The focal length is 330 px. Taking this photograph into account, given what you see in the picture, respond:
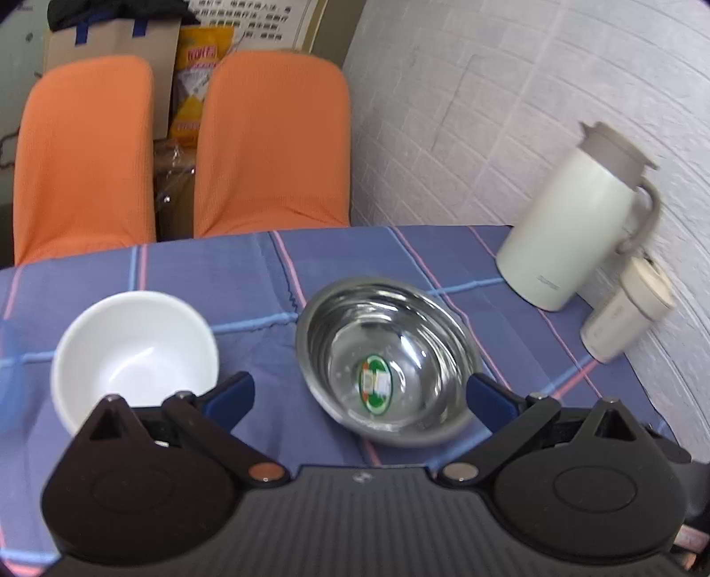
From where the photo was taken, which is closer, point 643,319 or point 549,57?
point 643,319

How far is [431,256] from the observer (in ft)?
1.344

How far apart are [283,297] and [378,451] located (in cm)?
15.6

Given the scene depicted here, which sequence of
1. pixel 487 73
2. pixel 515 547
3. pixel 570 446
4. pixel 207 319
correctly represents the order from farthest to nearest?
pixel 487 73 → pixel 207 319 → pixel 570 446 → pixel 515 547

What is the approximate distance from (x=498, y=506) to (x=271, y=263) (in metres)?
0.301

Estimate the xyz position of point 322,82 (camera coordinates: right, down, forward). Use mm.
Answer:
(-101, -498, 655)

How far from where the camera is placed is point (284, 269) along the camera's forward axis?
316mm

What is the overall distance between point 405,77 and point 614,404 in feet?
2.951

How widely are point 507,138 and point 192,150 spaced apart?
84.5 cm

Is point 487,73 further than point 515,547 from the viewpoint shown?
Yes

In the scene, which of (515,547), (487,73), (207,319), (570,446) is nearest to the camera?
(515,547)

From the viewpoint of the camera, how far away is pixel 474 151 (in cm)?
60.9

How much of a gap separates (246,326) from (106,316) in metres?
0.117

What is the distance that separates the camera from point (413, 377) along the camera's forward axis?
0.870ft

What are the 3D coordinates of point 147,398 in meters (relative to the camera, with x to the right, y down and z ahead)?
(-0.152, 0.072, 0.186)

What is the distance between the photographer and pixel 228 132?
600 millimetres

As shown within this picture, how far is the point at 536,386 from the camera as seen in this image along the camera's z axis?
30.9 centimetres

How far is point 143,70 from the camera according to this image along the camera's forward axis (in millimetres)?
413

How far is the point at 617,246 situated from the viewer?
366 mm

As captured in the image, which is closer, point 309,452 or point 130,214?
point 309,452

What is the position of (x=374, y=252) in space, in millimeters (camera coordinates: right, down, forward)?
(10, -49, 380)

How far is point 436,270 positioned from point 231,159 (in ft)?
1.699

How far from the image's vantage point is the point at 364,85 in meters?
0.900
